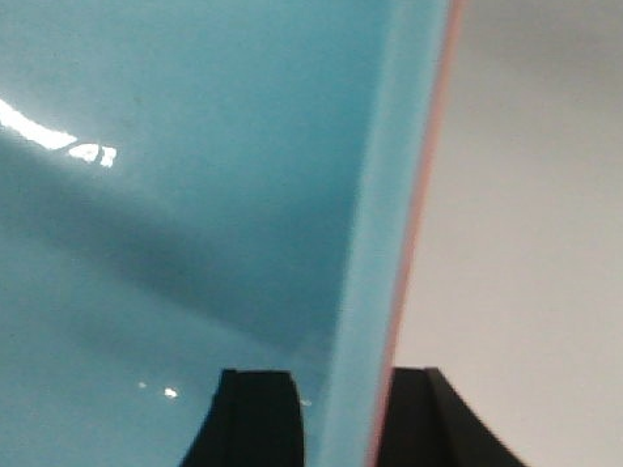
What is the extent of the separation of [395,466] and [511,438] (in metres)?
0.203

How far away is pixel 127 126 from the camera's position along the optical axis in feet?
0.575

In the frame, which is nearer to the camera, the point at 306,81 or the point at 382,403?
the point at 382,403

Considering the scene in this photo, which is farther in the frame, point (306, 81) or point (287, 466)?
point (306, 81)

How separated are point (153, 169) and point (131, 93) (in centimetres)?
2.1

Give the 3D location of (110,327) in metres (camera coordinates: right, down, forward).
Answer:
(-0.055, 0.026, 0.178)

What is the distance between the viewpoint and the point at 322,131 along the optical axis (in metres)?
0.174

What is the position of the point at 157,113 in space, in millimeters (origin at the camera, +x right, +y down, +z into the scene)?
(-41, -32, 174)

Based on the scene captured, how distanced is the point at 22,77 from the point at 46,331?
6.9cm

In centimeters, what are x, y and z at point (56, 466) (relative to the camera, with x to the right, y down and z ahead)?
(-6.8, 6.3, 17.7)

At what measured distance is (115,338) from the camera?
17.8cm

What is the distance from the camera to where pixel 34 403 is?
0.178 metres

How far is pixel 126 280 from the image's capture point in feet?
0.582

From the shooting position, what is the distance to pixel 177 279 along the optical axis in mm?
176

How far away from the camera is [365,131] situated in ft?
0.574

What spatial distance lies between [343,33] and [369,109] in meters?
0.021

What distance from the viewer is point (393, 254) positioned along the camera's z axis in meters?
0.205

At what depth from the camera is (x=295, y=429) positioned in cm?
8.9

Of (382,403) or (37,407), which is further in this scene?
(37,407)

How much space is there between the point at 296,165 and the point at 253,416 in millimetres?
93

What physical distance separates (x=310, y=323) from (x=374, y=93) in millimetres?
65
